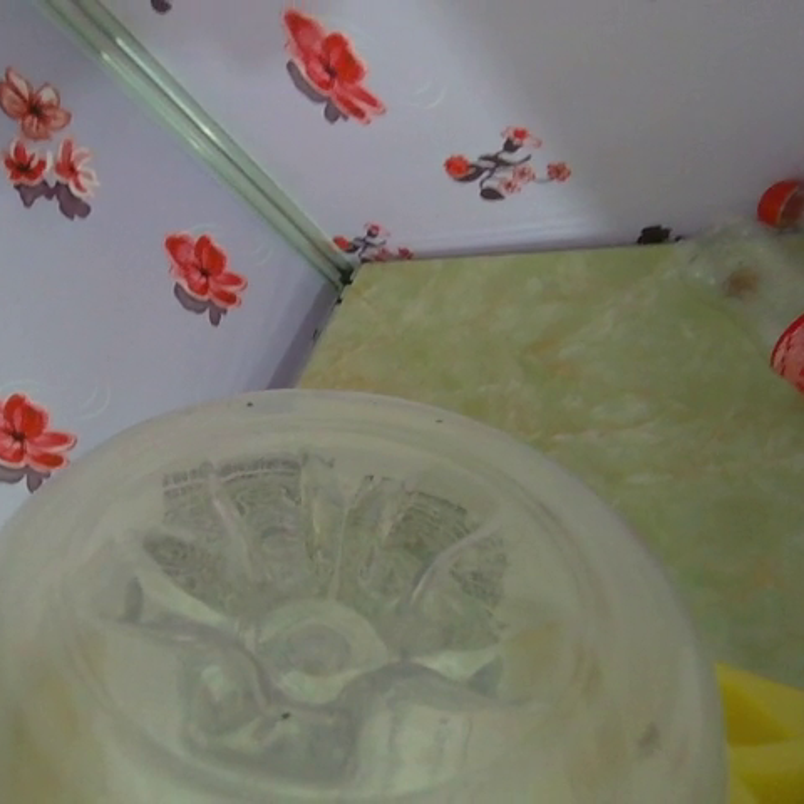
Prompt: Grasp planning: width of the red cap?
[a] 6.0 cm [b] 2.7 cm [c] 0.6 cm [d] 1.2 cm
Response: b

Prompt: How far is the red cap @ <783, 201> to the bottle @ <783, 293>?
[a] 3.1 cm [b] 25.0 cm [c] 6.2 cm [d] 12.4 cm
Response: c

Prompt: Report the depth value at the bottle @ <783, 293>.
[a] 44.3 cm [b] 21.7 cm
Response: a

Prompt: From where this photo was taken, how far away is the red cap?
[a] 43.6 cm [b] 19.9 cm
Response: a

